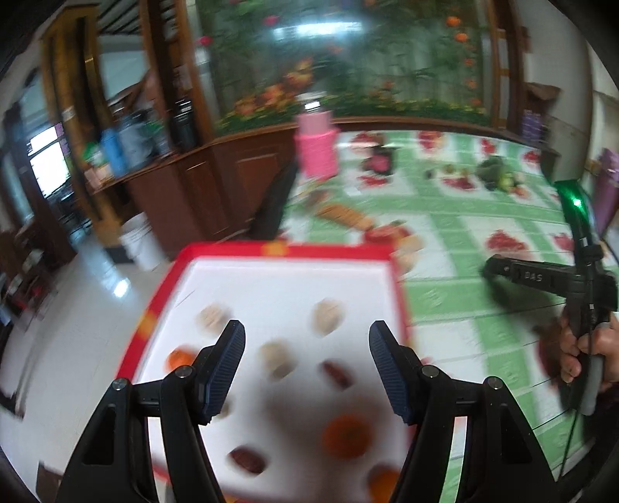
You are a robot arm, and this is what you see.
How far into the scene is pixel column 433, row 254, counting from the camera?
286 mm.
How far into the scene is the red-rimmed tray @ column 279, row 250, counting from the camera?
283 mm.
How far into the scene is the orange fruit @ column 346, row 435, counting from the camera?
129 mm.
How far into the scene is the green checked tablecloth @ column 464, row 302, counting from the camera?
225 mm.
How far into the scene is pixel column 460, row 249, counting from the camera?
285 mm.
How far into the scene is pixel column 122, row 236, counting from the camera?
1378 mm.
